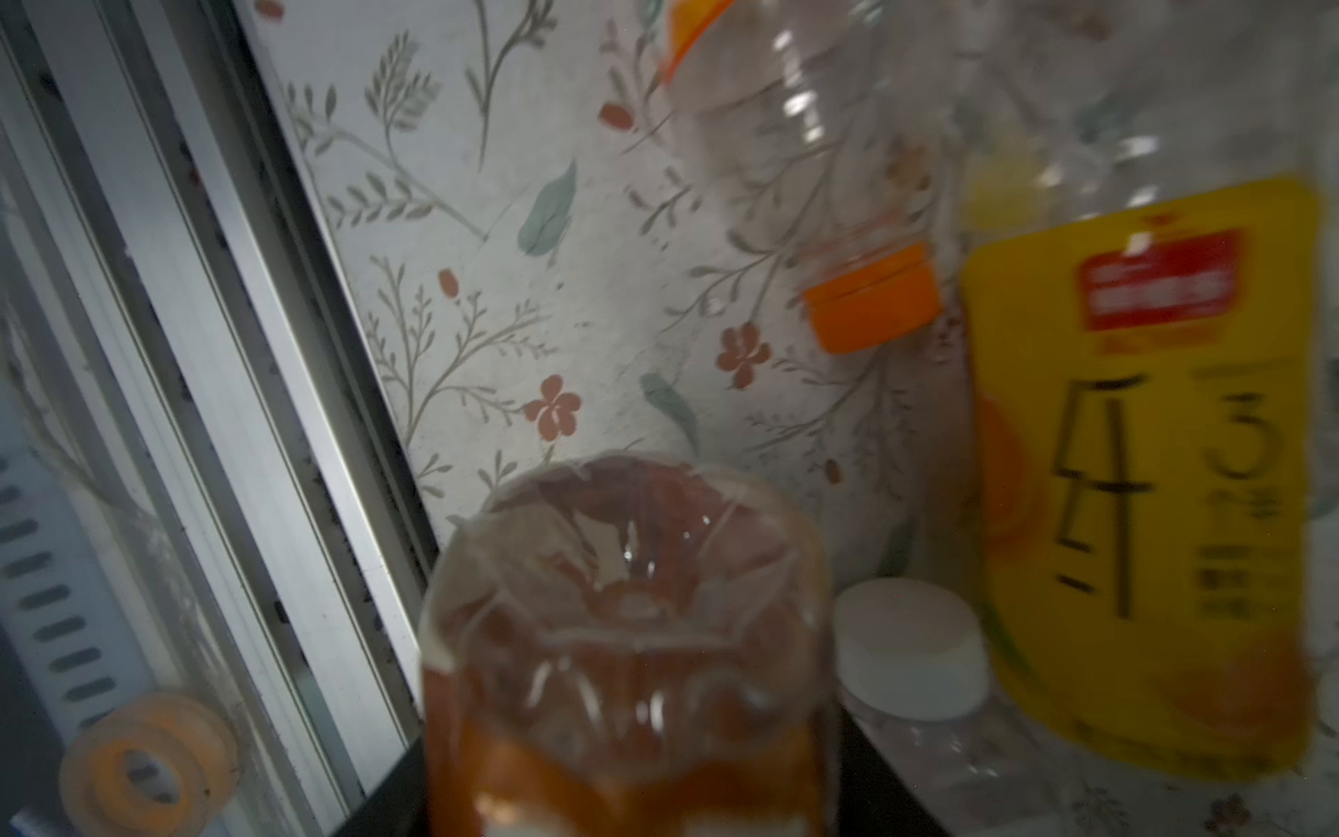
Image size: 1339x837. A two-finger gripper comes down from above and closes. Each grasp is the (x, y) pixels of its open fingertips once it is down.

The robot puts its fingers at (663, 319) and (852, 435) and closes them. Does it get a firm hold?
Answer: No

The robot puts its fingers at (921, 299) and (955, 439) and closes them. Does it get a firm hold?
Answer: No

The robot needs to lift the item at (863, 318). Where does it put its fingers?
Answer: [[819, 218], [846, 384]]

